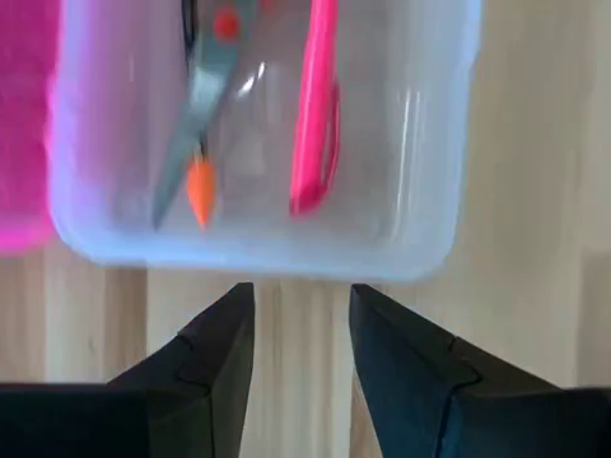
- Judge whether the spot at [537, 368] lies more than 34 cm away from the camera.
Options: Yes | No
- No
- How much distance separates the camera from the spot at [497, 368]?
Options: 13.5 cm | 6.6 cm
- 6.6 cm
- What's the distance to the spot at [182, 136] from the camera position?
Options: 8.9 cm | 4.8 cm | 16.6 cm
- 16.6 cm
- Depth-wise, which is further back, the spot at [377, 331] or the spot at [453, 293]?
Options: the spot at [377, 331] | the spot at [453, 293]
- the spot at [453, 293]
